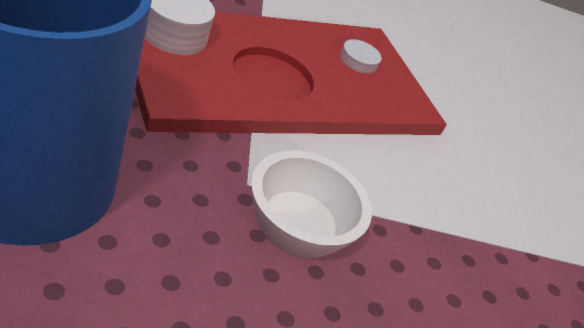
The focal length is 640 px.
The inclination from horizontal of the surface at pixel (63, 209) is 90°.
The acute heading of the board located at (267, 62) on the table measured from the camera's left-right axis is 20°.
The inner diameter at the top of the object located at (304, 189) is 5 cm.
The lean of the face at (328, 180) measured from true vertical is 21°.
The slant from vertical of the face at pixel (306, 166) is 17°.
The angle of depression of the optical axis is 40°.
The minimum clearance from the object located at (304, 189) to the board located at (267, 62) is 3 cm.
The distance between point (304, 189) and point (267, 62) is 10 cm.
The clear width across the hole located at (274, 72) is 5 cm.
